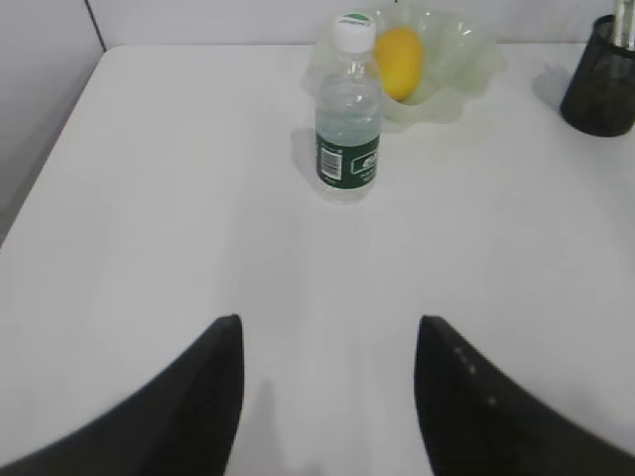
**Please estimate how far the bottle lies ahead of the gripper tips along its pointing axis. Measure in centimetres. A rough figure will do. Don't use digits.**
thirty centimetres

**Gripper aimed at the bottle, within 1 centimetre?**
no

